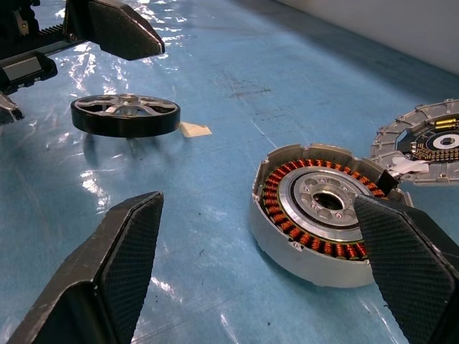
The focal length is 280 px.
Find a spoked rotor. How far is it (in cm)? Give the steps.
Position in the image: (125, 115)
Endpoints: (72, 116), (180, 116)
Apparent span = 180 - 72 = 108 px
Physical span ~ 7.5 cm
Distance = focal length * physical span / apparent span = 280 * 7.5 / 108 = 19.4 cm
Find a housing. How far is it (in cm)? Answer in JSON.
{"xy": [315, 208], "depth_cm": 15.1}
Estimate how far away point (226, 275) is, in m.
0.15
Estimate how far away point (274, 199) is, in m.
0.16
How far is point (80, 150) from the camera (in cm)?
21.4
